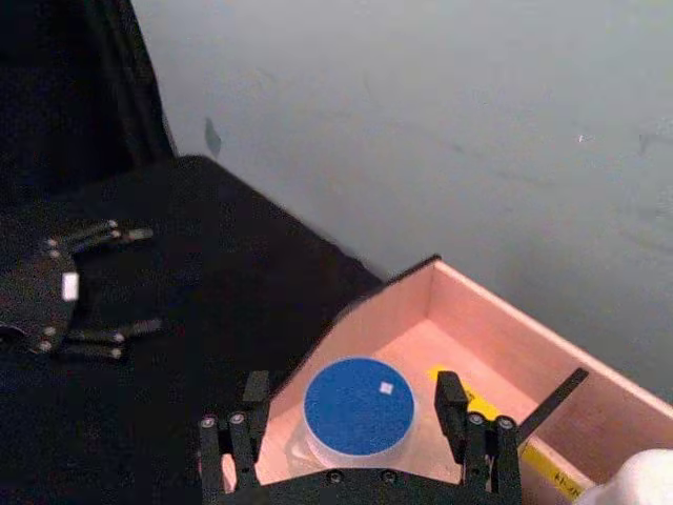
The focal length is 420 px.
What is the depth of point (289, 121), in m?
0.50
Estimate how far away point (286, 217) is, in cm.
58.3
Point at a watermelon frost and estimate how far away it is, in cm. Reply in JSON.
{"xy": [358, 409], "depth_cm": 19.2}
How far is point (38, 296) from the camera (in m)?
0.27
